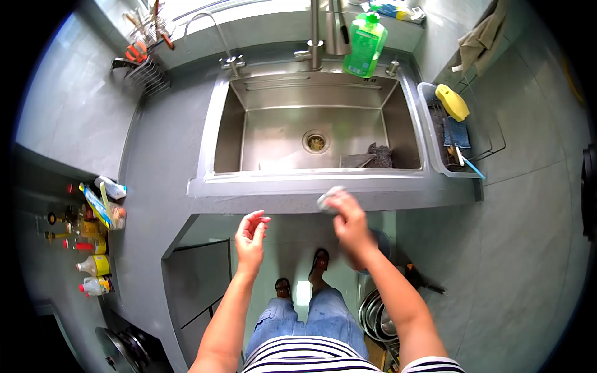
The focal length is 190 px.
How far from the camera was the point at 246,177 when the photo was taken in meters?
0.51

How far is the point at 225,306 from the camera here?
321 millimetres

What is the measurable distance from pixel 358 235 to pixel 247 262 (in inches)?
9.48

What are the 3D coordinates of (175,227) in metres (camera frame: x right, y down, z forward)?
(-0.407, 0.108, 0.498)

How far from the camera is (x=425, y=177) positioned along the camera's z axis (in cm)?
50.9

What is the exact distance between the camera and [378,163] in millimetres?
702

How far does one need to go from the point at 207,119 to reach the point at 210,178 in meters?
0.21

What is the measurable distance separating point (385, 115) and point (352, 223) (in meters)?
0.61

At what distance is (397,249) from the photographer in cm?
119.5

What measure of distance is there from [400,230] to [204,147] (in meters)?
1.20

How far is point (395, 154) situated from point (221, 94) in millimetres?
712

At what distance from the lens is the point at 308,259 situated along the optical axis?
1328 millimetres

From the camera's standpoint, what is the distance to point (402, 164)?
2.352 feet

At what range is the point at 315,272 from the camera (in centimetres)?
116.6

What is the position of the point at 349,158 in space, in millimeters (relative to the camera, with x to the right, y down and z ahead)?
(171, -135, 719)

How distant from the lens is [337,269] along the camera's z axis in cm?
122.3

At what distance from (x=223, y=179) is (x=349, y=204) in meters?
0.35

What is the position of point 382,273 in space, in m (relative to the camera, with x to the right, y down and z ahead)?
(0.164, 0.171, 0.361)
